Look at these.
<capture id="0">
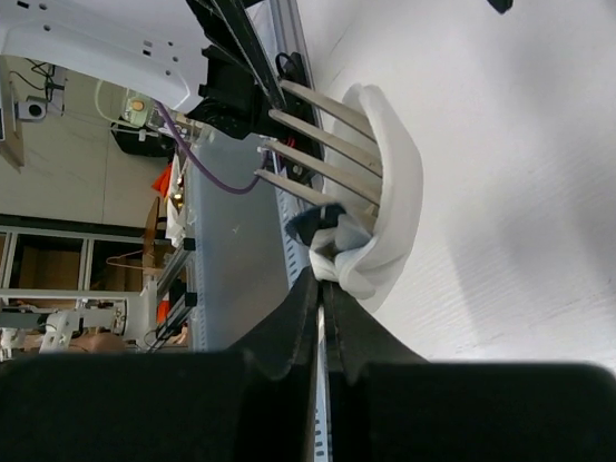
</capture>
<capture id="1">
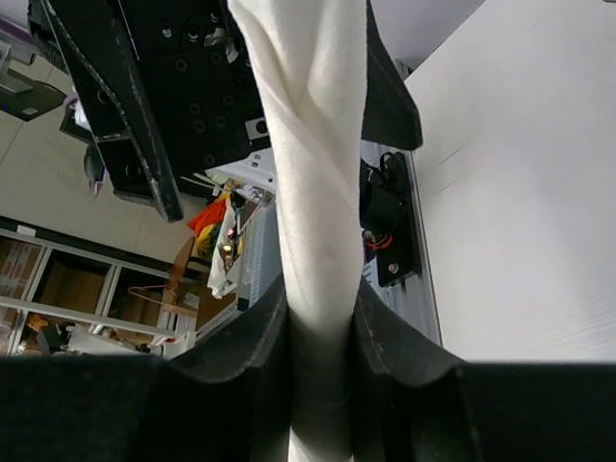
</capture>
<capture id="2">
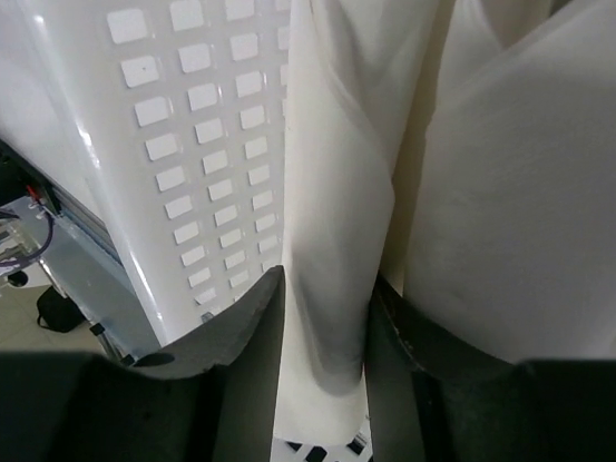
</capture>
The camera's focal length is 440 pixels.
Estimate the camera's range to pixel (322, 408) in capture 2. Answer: ~0.14 m
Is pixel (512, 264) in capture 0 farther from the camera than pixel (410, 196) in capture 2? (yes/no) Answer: yes
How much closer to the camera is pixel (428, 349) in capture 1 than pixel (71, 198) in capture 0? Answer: 2.61 m
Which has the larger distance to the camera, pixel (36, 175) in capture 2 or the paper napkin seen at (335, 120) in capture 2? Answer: pixel (36, 175) in capture 2
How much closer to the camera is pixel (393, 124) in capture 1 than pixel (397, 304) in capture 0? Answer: 0.23 m
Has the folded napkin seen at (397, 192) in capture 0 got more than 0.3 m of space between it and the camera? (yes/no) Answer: no
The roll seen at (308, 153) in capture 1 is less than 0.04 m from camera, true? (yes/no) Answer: no
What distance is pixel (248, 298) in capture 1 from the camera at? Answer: ~0.96 m
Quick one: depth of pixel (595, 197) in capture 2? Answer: ~0.07 m
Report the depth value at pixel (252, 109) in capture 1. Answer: ~0.18 m
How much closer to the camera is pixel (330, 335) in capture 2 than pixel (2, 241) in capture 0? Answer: 2.42 m
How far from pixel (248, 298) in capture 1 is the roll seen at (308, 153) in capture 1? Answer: ~0.90 m
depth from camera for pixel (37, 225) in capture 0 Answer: ~2.58 m
